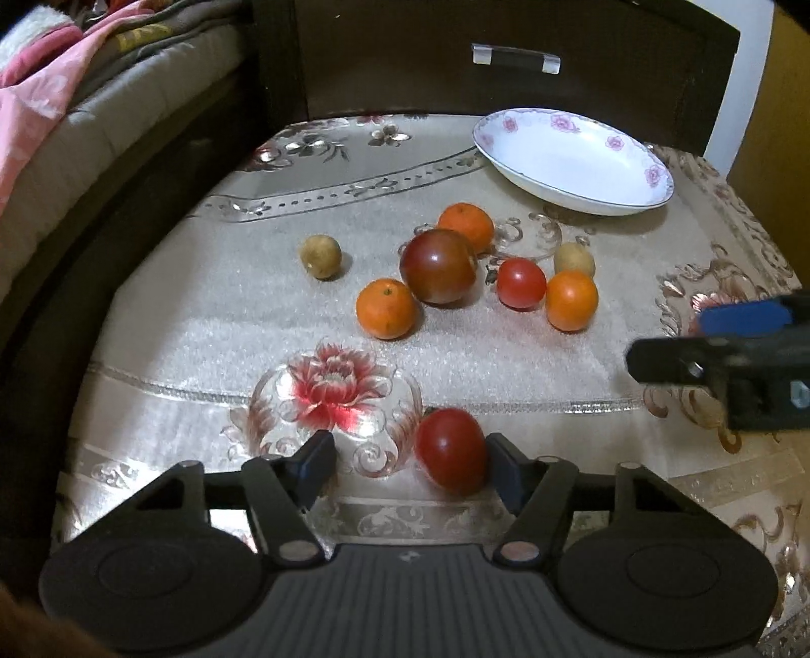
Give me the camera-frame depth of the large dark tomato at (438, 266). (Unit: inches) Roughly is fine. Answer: Roughly 7in.
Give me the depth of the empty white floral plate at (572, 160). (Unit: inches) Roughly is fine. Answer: Roughly 12in.
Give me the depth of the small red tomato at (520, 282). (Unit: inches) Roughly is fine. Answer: Roughly 8in.
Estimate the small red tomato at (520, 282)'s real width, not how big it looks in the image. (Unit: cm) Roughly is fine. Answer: Roughly 3cm.
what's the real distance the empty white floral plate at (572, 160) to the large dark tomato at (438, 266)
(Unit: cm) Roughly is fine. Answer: Roughly 22cm.
